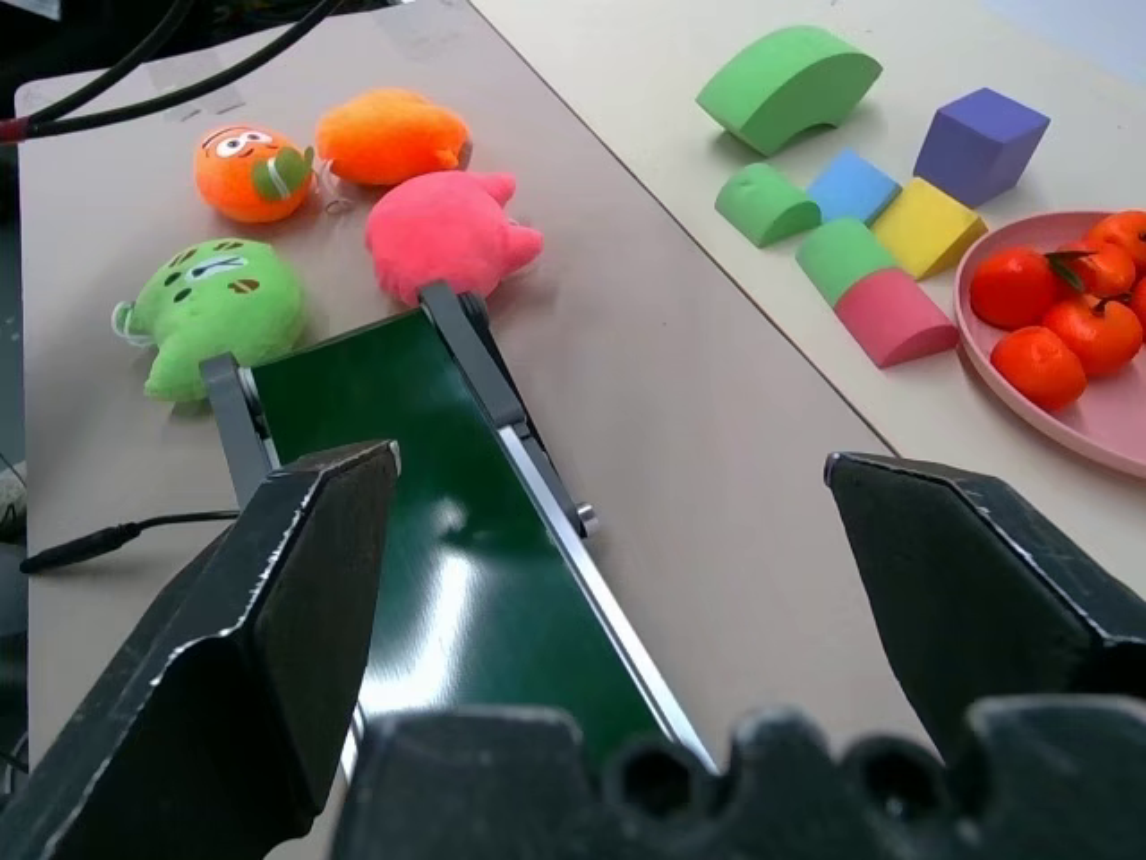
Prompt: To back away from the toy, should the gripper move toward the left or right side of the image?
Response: right

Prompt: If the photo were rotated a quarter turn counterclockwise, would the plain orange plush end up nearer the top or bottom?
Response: bottom

